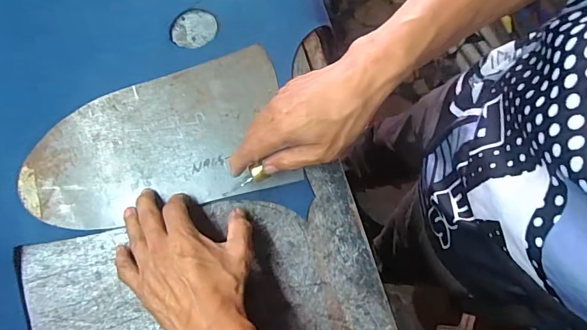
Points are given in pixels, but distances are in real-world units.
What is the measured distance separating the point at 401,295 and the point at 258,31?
3.564 ft

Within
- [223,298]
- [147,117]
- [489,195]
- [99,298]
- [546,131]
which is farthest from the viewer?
[147,117]

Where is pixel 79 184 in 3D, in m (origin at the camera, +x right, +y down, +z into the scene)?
(-0.221, 0.021, 0.411)

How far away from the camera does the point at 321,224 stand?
41.1cm

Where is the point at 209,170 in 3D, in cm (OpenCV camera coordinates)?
(-8.8, 0.6, 41.8)

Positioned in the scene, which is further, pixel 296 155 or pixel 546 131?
pixel 296 155

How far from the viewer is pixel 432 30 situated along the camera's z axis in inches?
12.09

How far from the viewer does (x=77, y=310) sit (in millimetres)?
384

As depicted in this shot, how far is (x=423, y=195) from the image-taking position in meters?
0.575

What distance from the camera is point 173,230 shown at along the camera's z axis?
0.342m

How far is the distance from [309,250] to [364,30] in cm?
126.9

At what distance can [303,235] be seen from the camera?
408 mm

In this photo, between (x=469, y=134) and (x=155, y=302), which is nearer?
(x=155, y=302)

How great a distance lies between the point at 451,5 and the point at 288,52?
0.191 metres

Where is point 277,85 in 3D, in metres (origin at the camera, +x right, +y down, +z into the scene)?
(-0.018, -0.087, 0.437)

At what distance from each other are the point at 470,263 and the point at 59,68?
0.533 metres

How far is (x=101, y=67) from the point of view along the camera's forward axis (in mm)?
442

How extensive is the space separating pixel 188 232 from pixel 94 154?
15.6 cm

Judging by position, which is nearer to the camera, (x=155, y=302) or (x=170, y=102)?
(x=155, y=302)

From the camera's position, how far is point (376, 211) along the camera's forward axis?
1308 mm

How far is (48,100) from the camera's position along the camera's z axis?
435 mm

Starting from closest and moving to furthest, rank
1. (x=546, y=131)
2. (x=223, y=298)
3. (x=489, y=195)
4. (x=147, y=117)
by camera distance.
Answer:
(x=546, y=131) → (x=223, y=298) → (x=489, y=195) → (x=147, y=117)

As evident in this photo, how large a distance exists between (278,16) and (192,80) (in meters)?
0.123
